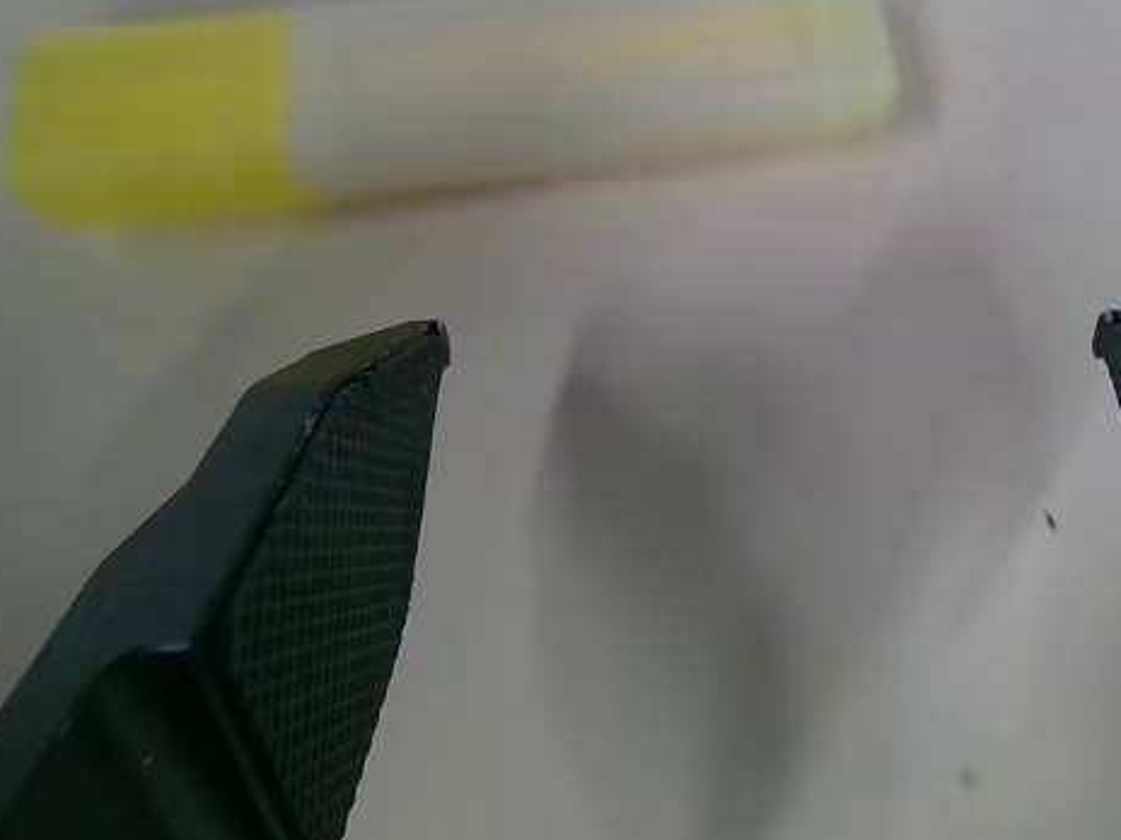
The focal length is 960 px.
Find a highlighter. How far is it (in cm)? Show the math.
Pixel: (457, 92)
Edges: (5, 138), (927, 56)
Size in pixels = √((927 − 5)² + (138 − 56)²) = 926 px
Actual size ≈ 11.7 cm
Distance = focal length × actual size ÷ size in pixels = 960 × 11.7 ÷ 926 = 12.1 cm
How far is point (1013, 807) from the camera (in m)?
0.103
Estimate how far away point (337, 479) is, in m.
0.071
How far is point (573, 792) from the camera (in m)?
0.104
